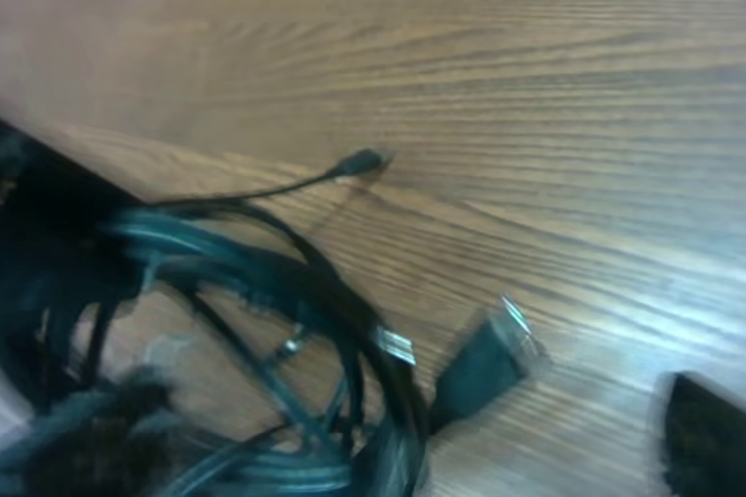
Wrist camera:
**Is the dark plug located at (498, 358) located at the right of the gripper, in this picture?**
Yes

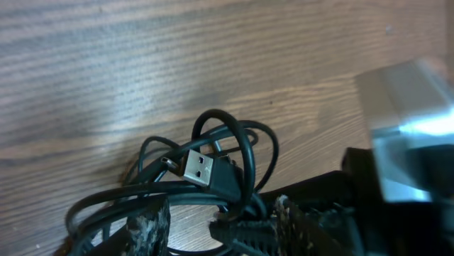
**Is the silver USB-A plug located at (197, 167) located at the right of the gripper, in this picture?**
No

